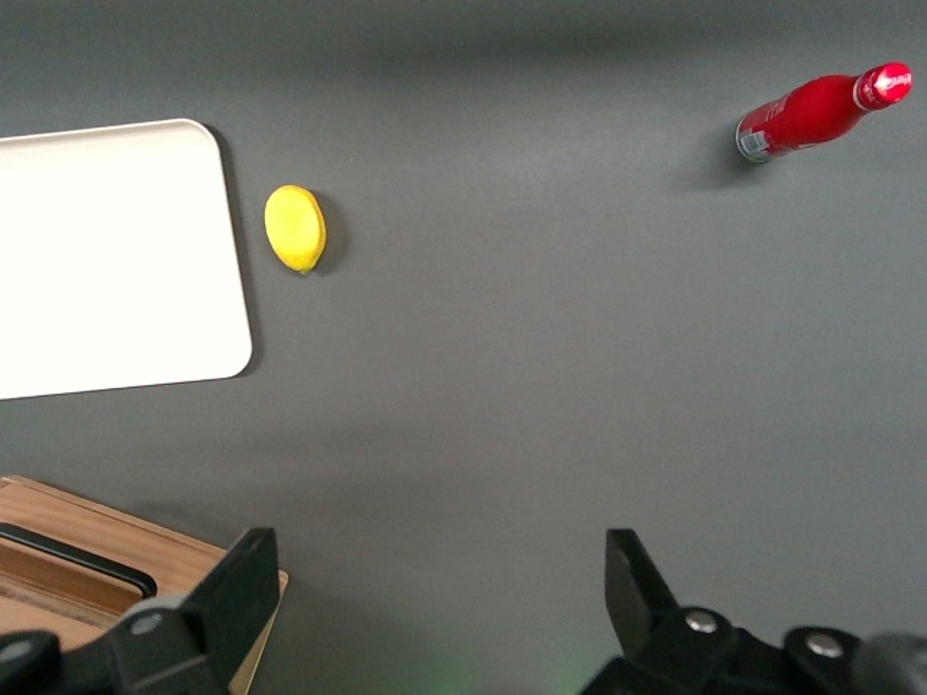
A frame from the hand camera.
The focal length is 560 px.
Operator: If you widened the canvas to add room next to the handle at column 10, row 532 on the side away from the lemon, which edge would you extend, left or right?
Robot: Left.
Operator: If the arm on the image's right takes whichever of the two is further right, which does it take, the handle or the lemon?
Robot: The lemon.
